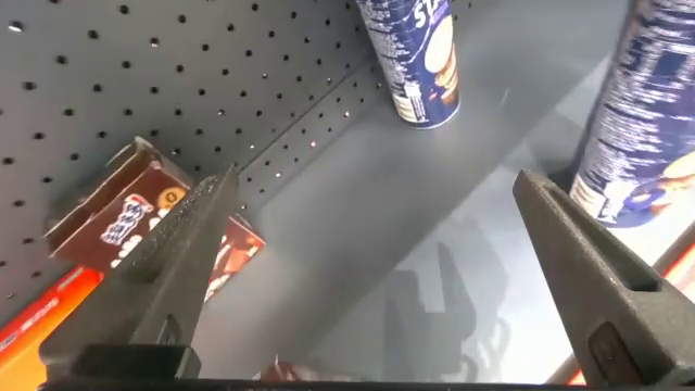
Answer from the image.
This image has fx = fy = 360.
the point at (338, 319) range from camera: 29 centimeters
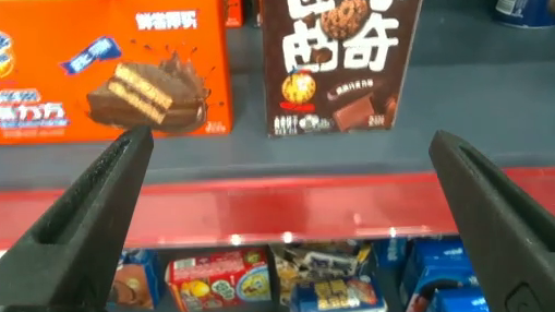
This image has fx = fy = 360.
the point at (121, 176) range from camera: 10 centimeters
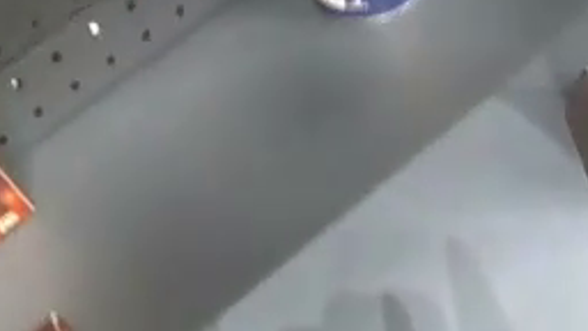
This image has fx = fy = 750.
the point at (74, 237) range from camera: 36 centimeters
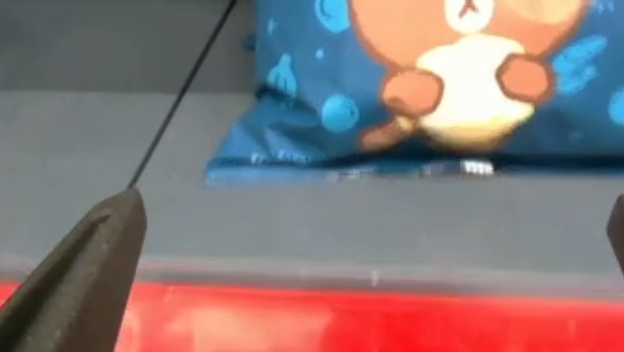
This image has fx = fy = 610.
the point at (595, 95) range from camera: 22 centimeters
